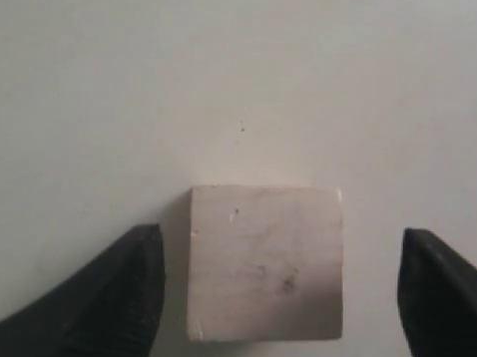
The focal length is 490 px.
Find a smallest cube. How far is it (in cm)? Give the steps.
Position in the image: (265, 258)
Endpoints: (265, 186), (265, 340)
Span in the image = 340 − 186 = 154 px
Real span ≈ 3.7 cm
Depth = focal length × real span ÷ span in the image = 490 × 3.7 ÷ 154 = 11.8 cm
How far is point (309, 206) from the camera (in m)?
0.127
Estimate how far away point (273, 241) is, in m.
0.124
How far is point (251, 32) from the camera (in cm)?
17.6
